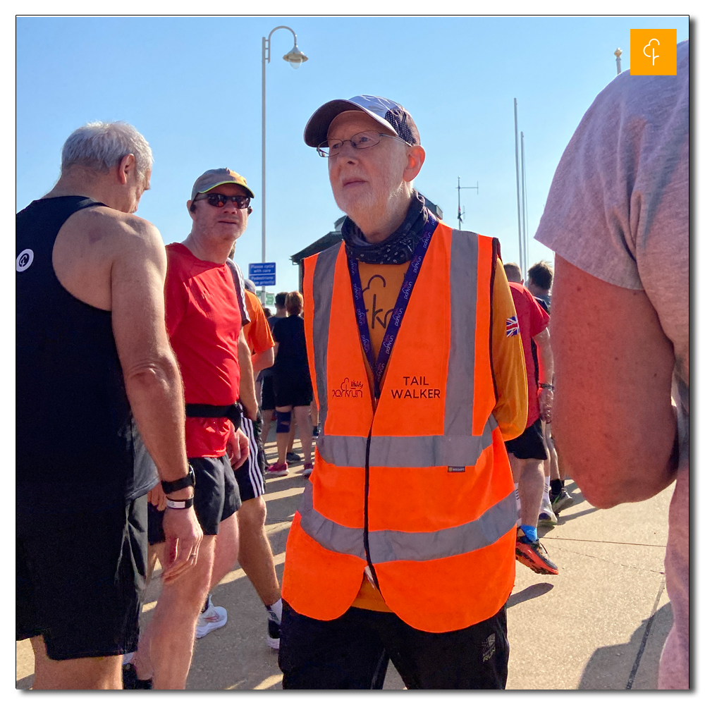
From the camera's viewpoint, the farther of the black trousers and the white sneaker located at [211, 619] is the white sneaker.
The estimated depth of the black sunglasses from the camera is 294 centimeters.
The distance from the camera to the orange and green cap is 295 centimeters.
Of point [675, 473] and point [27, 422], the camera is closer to point [675, 473].
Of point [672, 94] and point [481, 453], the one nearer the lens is point [672, 94].
